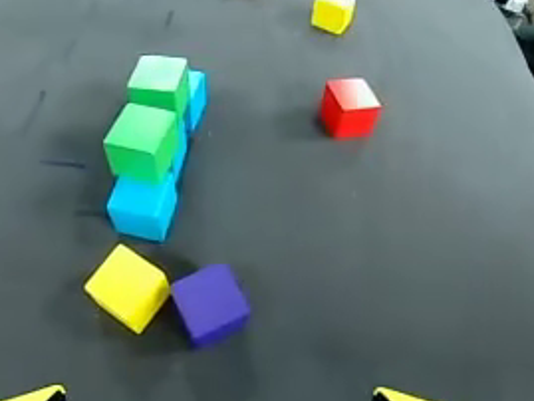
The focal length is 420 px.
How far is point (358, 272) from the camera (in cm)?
23.6
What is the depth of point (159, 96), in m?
0.227
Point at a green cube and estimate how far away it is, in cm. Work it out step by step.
Pixel: (143, 137)
Edge pixels: (132, 177), (149, 107)
Span in the image = sqrt((149 - 132)^2 + (177 - 107)^2) = 72 px
True span: about 3.9 cm
Depth = focal length * true span / span in the image = 420 * 3.9 / 72 = 22.8 cm
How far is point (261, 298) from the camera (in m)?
0.230
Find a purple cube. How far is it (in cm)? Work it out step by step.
Pixel: (209, 300)
Edge pixels: (195, 273), (226, 335)
Span in the image = sqrt((226 - 195)^2 + (335 - 273)^2) = 69 px
True span: about 3.4 cm
Depth = focal length * true span / span in the image = 420 * 3.4 / 69 = 20.7 cm
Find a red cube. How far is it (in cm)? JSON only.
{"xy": [350, 104], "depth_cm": 25.6}
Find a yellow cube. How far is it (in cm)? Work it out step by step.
Pixel: (130, 286)
Edge pixels: (110, 312), (147, 262)
Span in the image = sqrt((147 - 110)^2 + (312 - 262)^2) = 62 px
True span: about 3.1 cm
Depth = focal length * true span / span in the image = 420 * 3.1 / 62 = 21.0 cm
